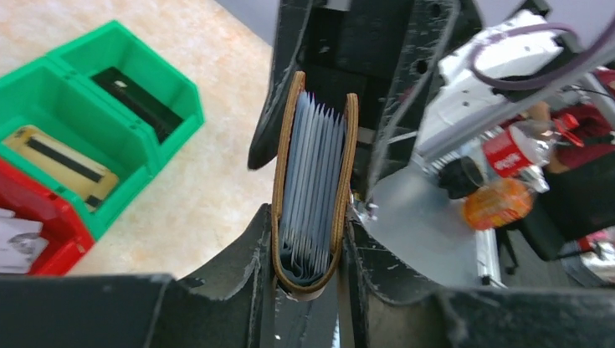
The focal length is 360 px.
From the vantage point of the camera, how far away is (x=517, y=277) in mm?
2718

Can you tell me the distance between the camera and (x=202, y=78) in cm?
64.7

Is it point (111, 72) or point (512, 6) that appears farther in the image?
point (512, 6)

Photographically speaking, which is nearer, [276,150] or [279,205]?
[279,205]

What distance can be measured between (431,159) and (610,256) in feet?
10.426

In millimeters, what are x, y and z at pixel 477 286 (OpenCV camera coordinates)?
(395, 261, 841)

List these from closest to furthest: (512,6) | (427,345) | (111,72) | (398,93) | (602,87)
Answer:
1. (427,345)
2. (398,93)
3. (111,72)
4. (512,6)
5. (602,87)

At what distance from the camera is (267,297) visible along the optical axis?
0.094 m

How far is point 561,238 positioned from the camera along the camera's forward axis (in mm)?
2463

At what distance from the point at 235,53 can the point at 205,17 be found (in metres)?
0.094

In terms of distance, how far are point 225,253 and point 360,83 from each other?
16.2 cm

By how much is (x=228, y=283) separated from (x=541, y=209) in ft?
9.673

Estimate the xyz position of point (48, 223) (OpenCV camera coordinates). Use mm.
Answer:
(-271, 52, 375)

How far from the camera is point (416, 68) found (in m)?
0.193

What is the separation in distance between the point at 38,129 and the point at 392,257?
49.5 centimetres

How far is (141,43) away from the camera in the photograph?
0.497 metres

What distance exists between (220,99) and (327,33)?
0.463 m

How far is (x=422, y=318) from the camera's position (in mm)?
44

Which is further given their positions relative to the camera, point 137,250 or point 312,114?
point 137,250

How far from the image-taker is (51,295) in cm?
3.3

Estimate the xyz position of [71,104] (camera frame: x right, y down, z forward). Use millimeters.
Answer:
(-285, -83, 431)

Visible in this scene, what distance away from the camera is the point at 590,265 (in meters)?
3.241

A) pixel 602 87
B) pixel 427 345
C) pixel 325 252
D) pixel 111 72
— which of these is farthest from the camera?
pixel 602 87
